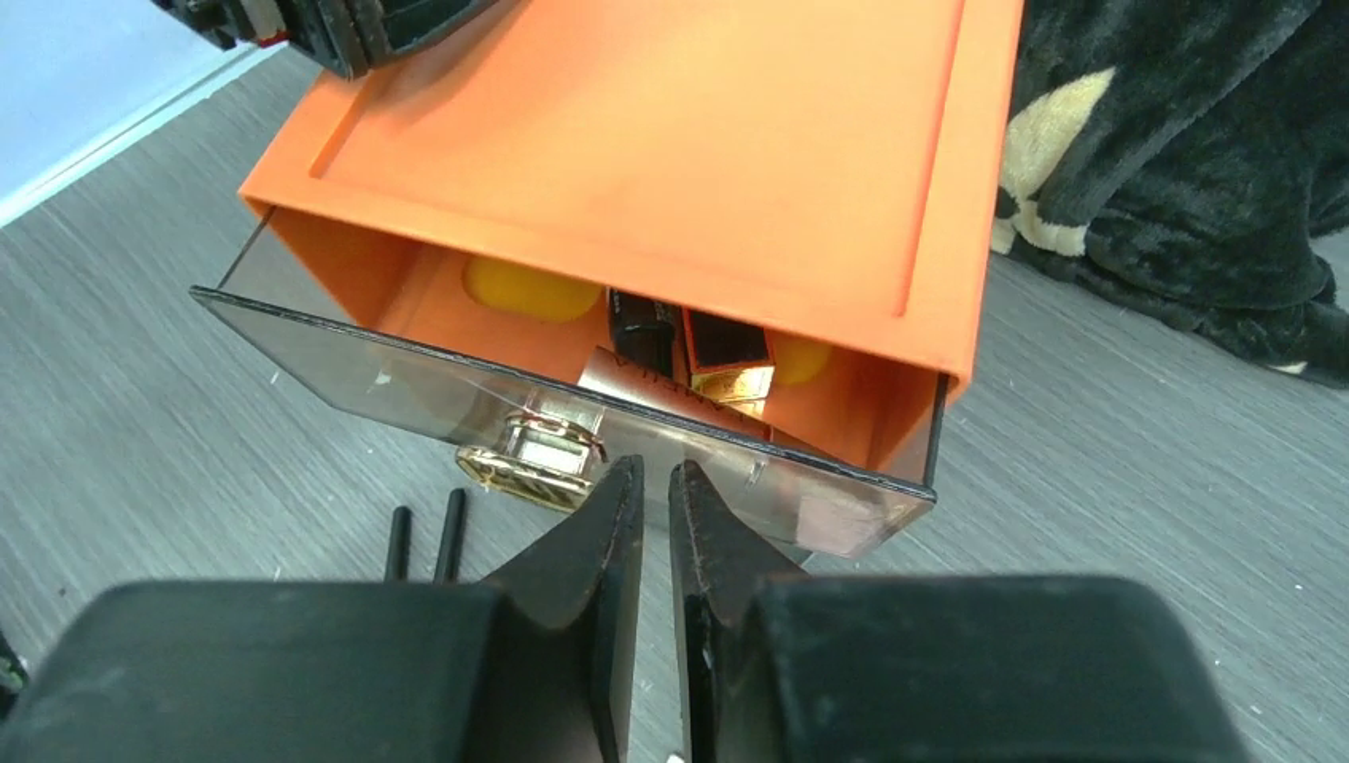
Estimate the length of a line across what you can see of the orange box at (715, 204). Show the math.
True size ≈ 16.0 cm
Opposite edges: (270, 144), (986, 241)
Size in the image = √((986 - 270)² + (241 - 144)²) = 723 px
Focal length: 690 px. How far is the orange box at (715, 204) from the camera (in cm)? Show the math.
Distance from the camera = focal length × true size / size in the image = 690 × 16.0 / 723 = 15.3 cm
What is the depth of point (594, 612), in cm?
7.3
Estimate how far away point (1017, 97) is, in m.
0.304
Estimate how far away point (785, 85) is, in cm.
16.4
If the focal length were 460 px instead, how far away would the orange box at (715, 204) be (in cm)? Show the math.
Distance from the camera = focal length × true size / size in the image = 460 × 16.0 / 723 = 10.2 cm
